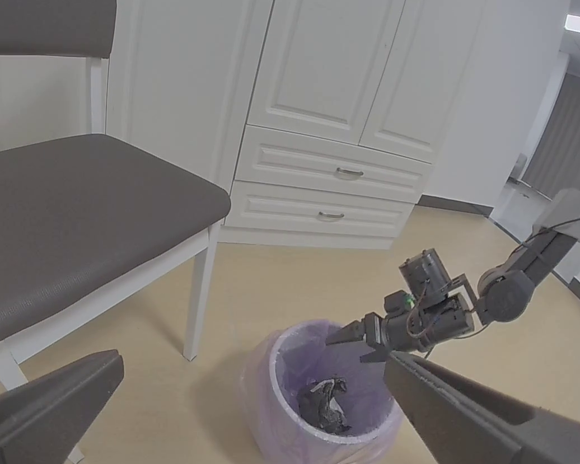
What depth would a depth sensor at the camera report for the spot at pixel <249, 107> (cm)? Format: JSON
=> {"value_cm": 78.4}
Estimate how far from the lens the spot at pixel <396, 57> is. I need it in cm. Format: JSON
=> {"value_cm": 82.3}
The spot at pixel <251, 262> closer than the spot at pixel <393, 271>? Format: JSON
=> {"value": true}
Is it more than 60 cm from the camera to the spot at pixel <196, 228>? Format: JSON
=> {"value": false}
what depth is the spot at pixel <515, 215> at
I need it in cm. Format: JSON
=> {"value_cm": 265.2}
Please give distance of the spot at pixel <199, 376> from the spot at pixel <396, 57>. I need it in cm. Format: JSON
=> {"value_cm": 106.4}
